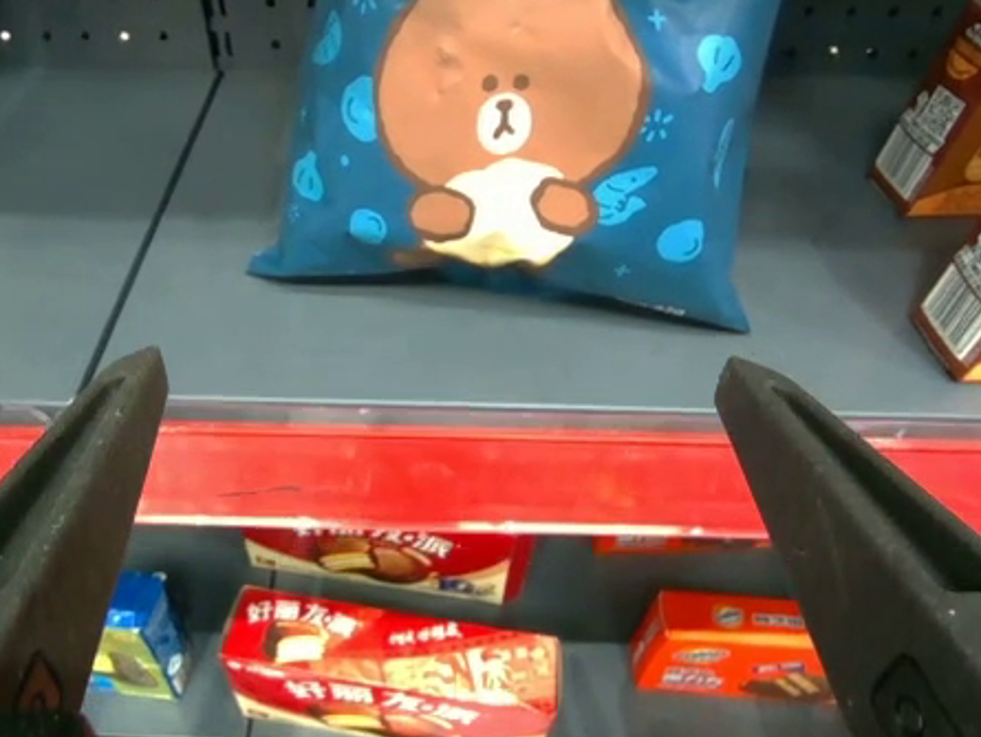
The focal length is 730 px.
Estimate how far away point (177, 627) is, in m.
0.605
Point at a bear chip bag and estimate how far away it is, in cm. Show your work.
Pixel: (521, 133)
Endpoints: (296, 121), (744, 164)
Span in pixels = √((744 − 296)² + (164 − 121)²) = 450 px
Real span ≈ 16.6 cm
Depth = focal length × real span ÷ span in pixels = 730 × 16.6 ÷ 450 = 26.9 cm
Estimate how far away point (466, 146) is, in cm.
25.1
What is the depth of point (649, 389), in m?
0.287
